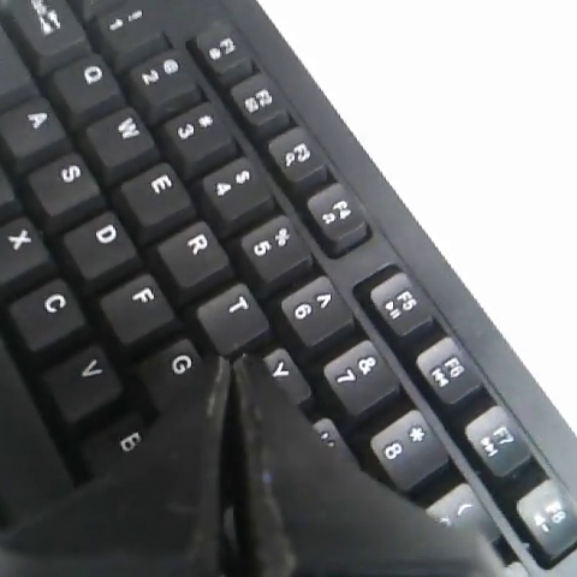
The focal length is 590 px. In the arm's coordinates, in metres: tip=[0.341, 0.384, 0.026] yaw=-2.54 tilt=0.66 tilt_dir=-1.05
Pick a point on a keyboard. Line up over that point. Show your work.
Keyboard: at (51, 245)
Spot straight below the gripper: (222, 433)
Offset right in the picture ≈ -0.044 m
Offset up in the picture ≈ 0.045 m
Picture right, in the arm's axes = (cos(yaw), sin(yaw)) = (cos(-2.54), sin(-2.54)) = (-0.824, -0.566)
Picture up, in the arm's axes = (-sin(yaw), cos(yaw)) = (0.566, -0.824)
Move = offset right × picture right + offset up × picture up = -0.044 × (-0.824, -0.566) + 0.045 × (0.566, -0.824) = (0.062, -0.012) m
Target = tip + move = (0.341, 0.384) + (0.062, -0.012) = (0.403, 0.372) m
Distance to move = √(0.062² + (-0.012)²) = 0.063 m
Already lined up (within 0.02 m)? 0.063 ≥ 0.02, so no
